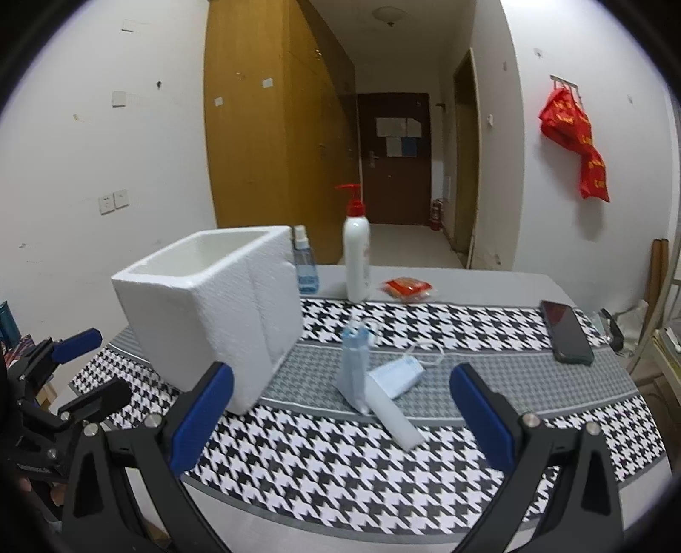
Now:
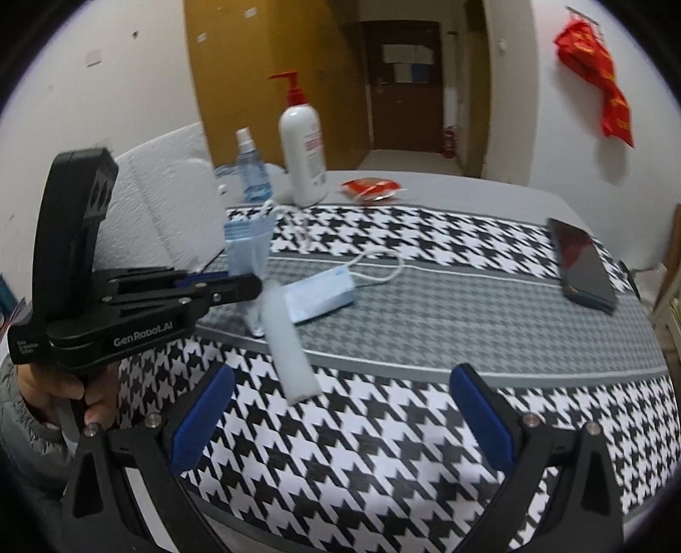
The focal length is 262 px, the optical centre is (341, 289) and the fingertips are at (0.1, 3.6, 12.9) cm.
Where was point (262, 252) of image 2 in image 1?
[366, 356]
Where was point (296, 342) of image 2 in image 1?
[399, 412]
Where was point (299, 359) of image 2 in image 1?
[405, 423]
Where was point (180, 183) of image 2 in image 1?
[278, 285]
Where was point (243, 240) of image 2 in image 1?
[353, 350]
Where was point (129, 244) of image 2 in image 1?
[242, 338]
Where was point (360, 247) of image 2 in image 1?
[415, 340]
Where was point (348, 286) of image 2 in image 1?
[420, 370]
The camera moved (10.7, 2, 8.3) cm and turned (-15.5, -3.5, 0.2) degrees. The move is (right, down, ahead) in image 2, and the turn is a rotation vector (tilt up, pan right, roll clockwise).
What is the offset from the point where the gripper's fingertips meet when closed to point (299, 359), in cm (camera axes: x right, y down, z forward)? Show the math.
In image 1: (405, 423)
Lens distortion: too large to triangulate
Depth by eye ≈ 16.7 cm
Right of the camera ≈ -2.8 cm
Down from the camera ≈ 4.7 cm
Offset = (right, down, depth) − fingertips = (-2.8, 4.7, 16.7) − (0.1, 3.6, 12.9) = (-2.9, 1.1, 3.8) cm
Is that point where the fingertips would close? no
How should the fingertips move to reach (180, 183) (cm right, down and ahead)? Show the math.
In image 1: (278, 285)
Lens distortion: too large to triangulate
Depth by eye ≈ 21.3 cm
Right of the camera ≈ -16.3 cm
Down from the camera ≈ -10.7 cm
Offset = (right, down, depth) − fingertips = (-16.3, -10.7, 21.3) − (0.1, 3.6, 12.9) = (-16.4, -14.3, 8.4) cm
Is that point where the fingertips would close? no
